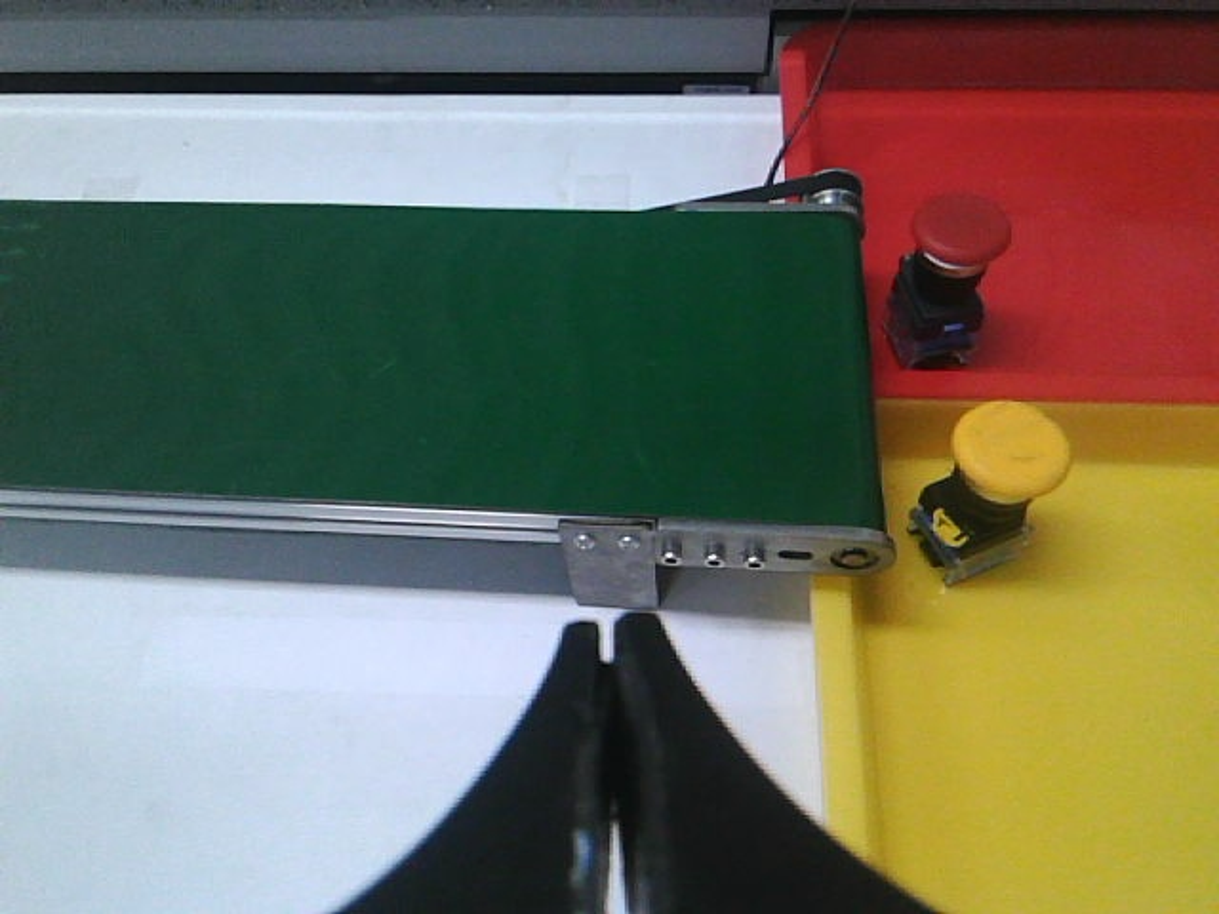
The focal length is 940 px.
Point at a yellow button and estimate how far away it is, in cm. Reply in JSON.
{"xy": [1010, 448], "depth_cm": 31.7}
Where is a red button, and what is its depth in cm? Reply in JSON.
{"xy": [962, 229], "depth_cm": 37.4}
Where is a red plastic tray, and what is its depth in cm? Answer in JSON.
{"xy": [1073, 119], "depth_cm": 51.8}
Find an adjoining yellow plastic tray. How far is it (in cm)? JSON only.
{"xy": [1021, 718], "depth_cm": 34.2}
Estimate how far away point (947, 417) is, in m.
0.392
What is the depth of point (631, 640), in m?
0.105
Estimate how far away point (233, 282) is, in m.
0.390
